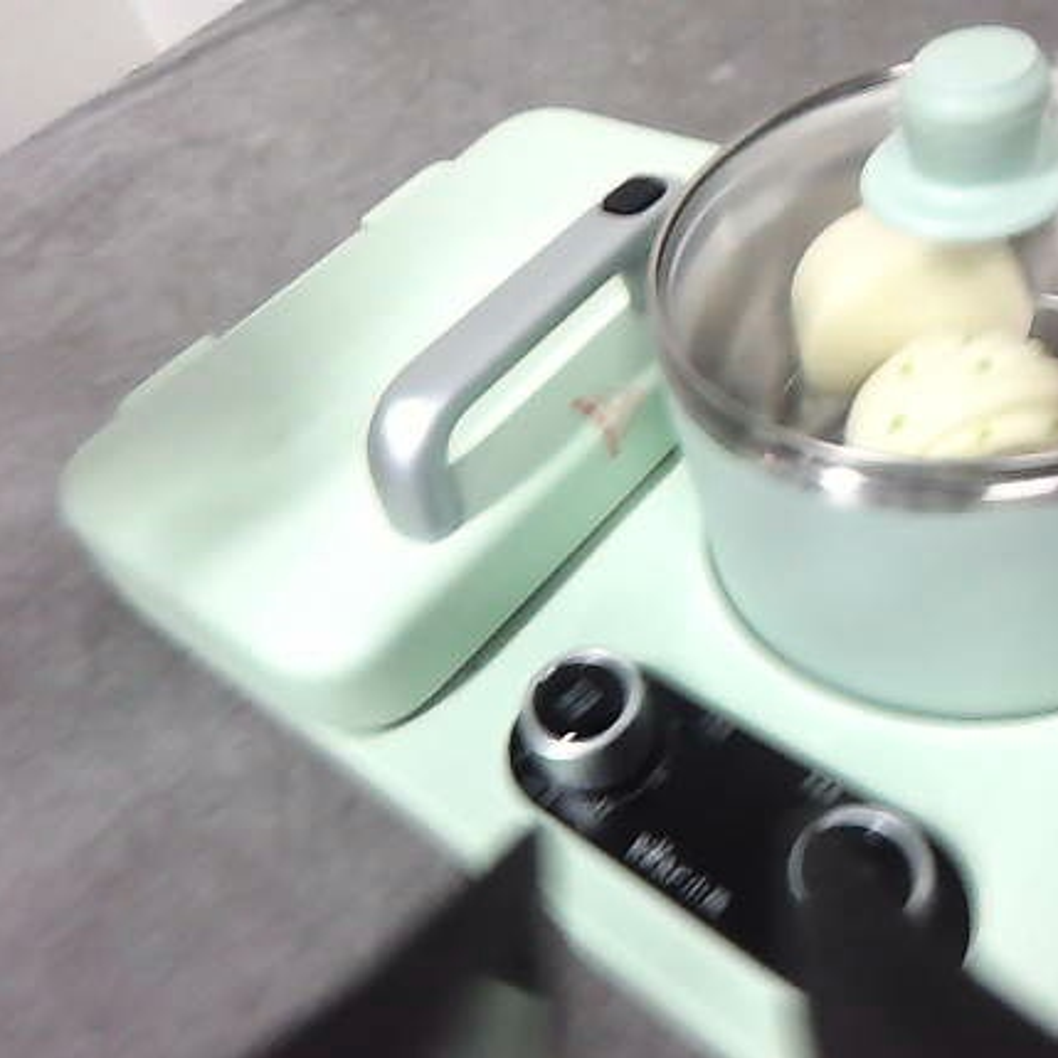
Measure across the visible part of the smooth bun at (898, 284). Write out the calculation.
Physical size ≈ 5.9 cm
Endpoints: (791, 321), (1006, 247)
Size in the image = √((1006 − 791)² + (321 − 247)²) = 227 px
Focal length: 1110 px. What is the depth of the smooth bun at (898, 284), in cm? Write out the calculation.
Depth = focal length × physical size / size in the image = 1110 × 5.9 / 227 = 28.9 cm
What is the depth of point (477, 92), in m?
0.688
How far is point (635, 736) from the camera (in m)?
0.286
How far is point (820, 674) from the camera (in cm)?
30.0
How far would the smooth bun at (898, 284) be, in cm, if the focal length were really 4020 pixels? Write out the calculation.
Depth = focal length × physical size / size in the image = 4020 × 5.9 / 227 = 104.5 cm
